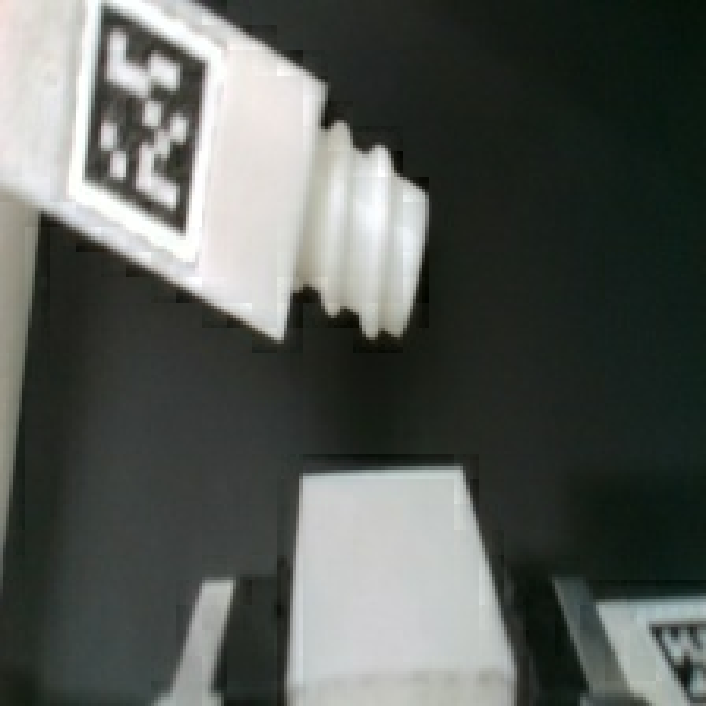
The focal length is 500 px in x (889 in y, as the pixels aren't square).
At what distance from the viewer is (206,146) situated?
3.73 inches

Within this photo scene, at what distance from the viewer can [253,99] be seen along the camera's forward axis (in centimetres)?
9.4

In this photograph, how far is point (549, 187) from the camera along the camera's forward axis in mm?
128

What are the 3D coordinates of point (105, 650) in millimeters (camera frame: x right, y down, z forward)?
(-72, 49, 143)

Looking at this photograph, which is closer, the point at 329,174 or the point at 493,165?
the point at 329,174

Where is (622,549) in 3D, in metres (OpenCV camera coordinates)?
(0.076, 0.033, 0.145)

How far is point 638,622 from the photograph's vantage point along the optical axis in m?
0.141

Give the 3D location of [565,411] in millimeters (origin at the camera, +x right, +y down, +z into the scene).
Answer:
(57, 10, 138)

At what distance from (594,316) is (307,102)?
86mm

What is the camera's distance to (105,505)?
137mm

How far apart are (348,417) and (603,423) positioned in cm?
7.1

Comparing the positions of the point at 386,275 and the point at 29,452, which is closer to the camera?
the point at 386,275

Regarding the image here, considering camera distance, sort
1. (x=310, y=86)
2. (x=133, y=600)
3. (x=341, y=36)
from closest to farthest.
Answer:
(x=310, y=86), (x=341, y=36), (x=133, y=600)

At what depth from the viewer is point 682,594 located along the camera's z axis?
0.147 m

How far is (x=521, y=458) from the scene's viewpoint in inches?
5.48

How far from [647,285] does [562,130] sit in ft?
0.111

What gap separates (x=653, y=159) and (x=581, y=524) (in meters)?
0.059

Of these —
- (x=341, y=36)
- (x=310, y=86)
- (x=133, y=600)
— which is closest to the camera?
(x=310, y=86)

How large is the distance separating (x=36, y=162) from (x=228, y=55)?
38 millimetres

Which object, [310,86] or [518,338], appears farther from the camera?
[518,338]

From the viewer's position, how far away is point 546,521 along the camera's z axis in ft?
0.467

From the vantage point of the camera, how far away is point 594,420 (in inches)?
5.44

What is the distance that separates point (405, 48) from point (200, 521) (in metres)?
0.089
